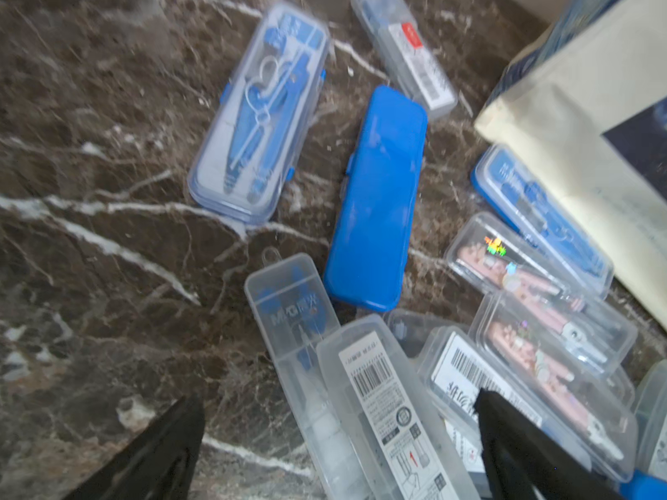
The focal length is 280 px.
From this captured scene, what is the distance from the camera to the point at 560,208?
0.250 m

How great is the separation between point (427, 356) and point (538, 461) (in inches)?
3.83

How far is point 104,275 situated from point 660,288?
1.465 feet

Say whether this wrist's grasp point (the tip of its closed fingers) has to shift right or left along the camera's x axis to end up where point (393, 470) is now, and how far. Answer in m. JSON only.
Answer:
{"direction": "right", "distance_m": 0.026}

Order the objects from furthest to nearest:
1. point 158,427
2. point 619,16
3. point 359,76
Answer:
point 359,76, point 619,16, point 158,427

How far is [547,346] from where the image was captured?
0.611 ft

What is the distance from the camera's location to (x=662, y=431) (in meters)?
0.220

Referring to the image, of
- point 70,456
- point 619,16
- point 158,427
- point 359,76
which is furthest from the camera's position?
point 359,76

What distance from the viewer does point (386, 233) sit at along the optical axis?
188 mm

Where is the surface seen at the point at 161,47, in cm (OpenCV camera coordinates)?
(-11.3, -12.4, 18.6)

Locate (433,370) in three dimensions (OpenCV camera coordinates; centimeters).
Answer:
(5.6, 6.3, 15.5)

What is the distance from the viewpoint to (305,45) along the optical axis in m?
0.207

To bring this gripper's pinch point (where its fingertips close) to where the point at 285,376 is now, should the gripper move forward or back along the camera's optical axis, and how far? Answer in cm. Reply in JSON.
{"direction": "forward", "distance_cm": 5.5}

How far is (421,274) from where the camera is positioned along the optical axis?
0.682ft

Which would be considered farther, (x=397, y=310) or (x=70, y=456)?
(x=397, y=310)

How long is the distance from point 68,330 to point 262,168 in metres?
0.124

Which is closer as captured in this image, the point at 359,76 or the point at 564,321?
the point at 564,321

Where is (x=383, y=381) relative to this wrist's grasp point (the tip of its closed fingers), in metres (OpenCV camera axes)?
(0.024, 0.013, 0.048)

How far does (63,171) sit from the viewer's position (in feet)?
0.499

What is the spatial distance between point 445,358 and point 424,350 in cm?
1.4

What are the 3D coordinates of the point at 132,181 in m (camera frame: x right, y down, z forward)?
(-0.114, -0.036, 0.162)

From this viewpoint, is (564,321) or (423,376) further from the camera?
(564,321)

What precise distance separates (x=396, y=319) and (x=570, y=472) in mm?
120

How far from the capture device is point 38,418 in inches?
5.02

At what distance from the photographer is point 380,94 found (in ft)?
0.702

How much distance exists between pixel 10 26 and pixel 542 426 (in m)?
0.376

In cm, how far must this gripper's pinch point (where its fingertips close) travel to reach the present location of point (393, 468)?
6.3
